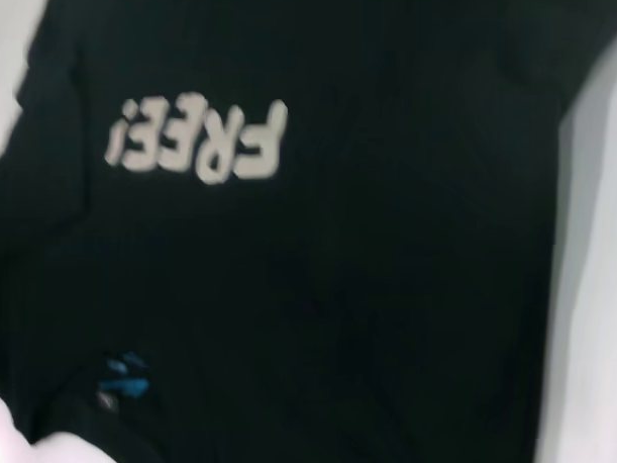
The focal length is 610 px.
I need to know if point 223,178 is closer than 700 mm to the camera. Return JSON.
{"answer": true}
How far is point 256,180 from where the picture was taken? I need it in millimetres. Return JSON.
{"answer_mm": 370}
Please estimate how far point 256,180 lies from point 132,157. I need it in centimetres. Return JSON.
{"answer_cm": 13.4}
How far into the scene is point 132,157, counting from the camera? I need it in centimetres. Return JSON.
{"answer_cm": 45.6}
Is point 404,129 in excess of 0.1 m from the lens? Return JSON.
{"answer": true}
